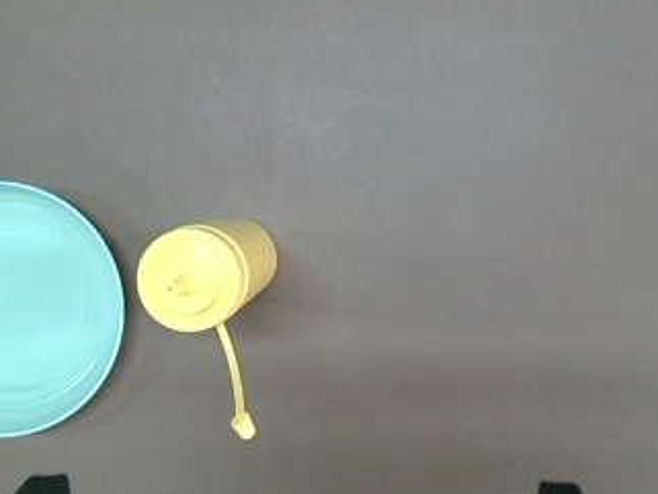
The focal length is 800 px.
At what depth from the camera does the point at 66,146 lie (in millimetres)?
637

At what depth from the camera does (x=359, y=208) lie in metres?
0.624

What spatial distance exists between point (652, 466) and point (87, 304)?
1.523 feet

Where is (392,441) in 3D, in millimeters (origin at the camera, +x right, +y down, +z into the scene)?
(51, 154, 633)

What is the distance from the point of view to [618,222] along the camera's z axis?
2.009ft

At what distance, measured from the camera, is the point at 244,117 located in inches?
24.65

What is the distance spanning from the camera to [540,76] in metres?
0.610

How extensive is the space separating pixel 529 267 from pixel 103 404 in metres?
0.356

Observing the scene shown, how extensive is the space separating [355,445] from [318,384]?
5.7cm

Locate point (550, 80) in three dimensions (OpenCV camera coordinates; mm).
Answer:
(174, -130, 609)

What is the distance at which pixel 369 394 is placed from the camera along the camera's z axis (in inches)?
24.89

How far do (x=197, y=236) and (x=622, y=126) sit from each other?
34.8 cm

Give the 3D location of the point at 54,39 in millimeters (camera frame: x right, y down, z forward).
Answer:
(-218, -165, 633)

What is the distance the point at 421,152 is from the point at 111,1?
27.3 centimetres

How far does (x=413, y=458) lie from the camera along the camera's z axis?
63.3 centimetres

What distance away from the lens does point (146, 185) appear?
0.634 m

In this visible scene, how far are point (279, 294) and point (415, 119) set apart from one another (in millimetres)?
174

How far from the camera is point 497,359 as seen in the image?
2.047ft
